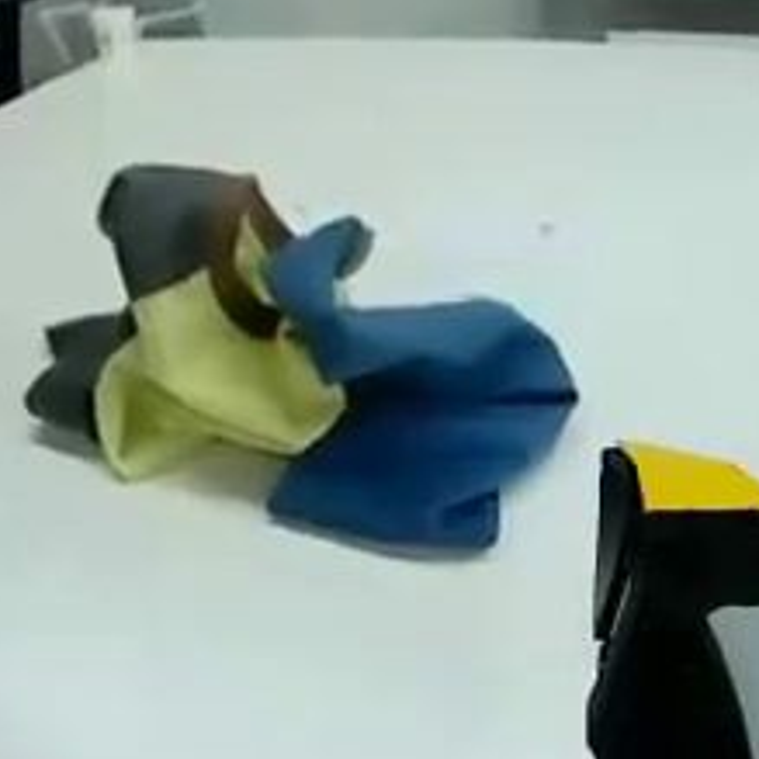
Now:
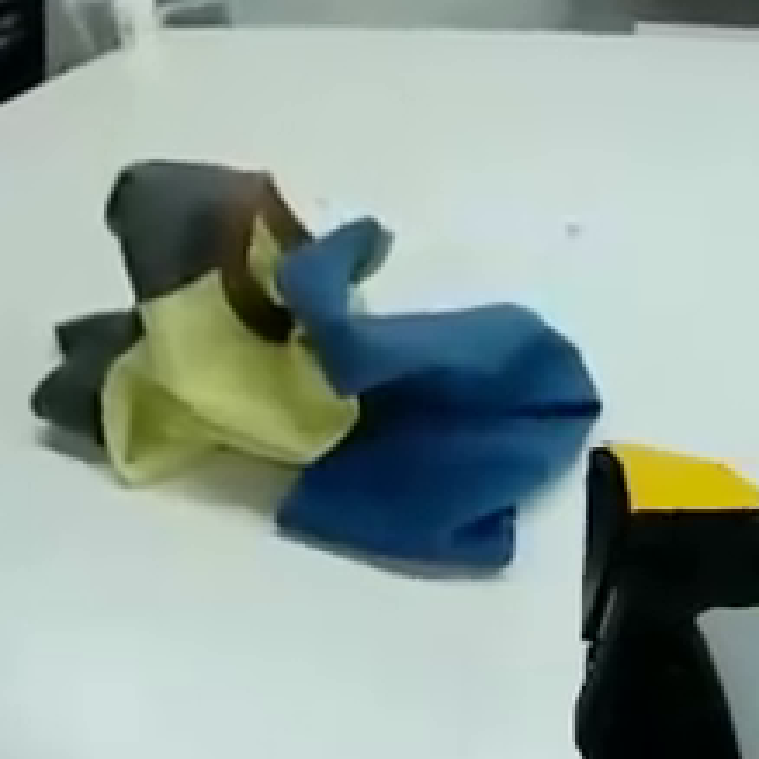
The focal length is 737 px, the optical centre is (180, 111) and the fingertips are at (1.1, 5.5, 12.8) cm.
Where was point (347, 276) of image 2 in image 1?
[331, 272]
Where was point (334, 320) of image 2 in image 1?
[320, 314]
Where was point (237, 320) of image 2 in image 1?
[225, 317]
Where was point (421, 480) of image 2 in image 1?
[406, 464]
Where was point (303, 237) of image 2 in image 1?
[287, 237]
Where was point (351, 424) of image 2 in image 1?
[338, 414]
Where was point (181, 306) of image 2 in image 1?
[173, 303]
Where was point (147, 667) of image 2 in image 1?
[147, 653]
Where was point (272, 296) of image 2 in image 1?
[258, 294]
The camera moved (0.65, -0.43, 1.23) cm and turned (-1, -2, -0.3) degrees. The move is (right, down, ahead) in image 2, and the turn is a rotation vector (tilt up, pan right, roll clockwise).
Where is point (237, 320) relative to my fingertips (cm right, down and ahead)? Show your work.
Same point in image 1: (225, 317)
Lens distortion: small
Corrected for the turn = (225, 317) rotated by (1, 2, 0.3) degrees = (250, 304)
Disparity in y = 304 − 320 = -16 px
Pixels from centre = 304 − 111 = 193 px
Depth = (focal length × move down − pixels from centre × move ahead) / disparity = (737 × (-0.43) − 193 × 1.23) / (-16) = (-316.91 − 237.39) / (-16) = -554.3 / (-16) = 34.6 cm
Right of the camera ≈ 2.8 cm
Down from the camera ≈ 10.1 cm
From the fingertips = (right, down, depth) − fingertips = (2.8, 10.1, 34.6) − (1.1, 5.5, 12.8) = (1.7, 4.6, 21.8) cm
Between the fingers? no
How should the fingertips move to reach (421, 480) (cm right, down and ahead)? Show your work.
Same point in image 1: (406, 464)
Lens distortion: too large to triangulate
Depth by eye ≈ 26.8 cm
Right of the camera ≈ 10.0 cm
Down from the camera ≈ 15.4 cm
From the fingertips = (right, down, depth) − fingertips = (10.0, 15.4, 26.8) − (1.1, 5.5, 12.8) = (8.9, 9.9, 14.0) cm
Between the fingers? no
